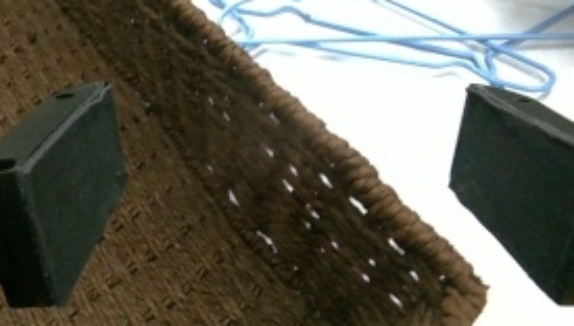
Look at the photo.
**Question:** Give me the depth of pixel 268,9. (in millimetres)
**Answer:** 351 millimetres.

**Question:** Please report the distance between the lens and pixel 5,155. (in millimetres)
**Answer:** 71 millimetres.

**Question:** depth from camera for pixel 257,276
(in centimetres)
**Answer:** 23.6 centimetres.

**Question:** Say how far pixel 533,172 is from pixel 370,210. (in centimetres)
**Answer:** 6.0 centimetres.

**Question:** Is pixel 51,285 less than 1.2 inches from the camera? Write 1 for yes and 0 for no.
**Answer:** 0

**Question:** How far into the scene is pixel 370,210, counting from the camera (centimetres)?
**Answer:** 14.0 centimetres.

